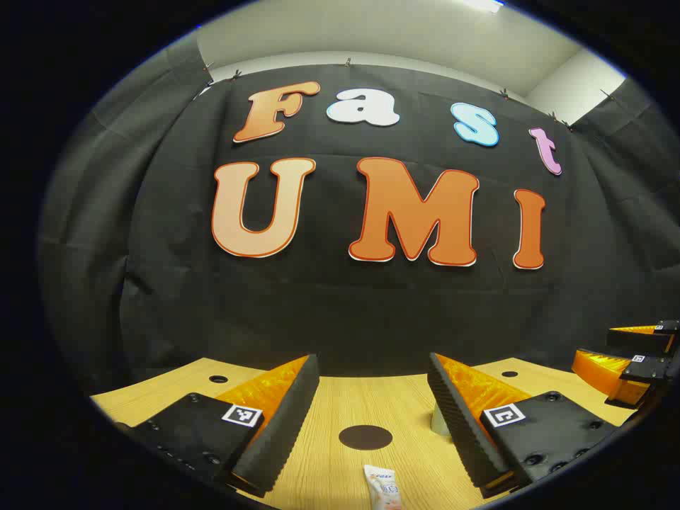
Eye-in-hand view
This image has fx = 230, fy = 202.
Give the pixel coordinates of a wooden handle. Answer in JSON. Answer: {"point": null}
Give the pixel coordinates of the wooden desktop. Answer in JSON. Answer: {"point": [337, 411]}
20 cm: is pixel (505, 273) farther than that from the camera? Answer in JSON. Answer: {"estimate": true}
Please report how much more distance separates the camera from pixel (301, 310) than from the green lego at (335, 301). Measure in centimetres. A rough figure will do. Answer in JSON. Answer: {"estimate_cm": null}
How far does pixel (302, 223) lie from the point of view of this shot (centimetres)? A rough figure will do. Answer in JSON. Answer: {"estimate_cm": 57}
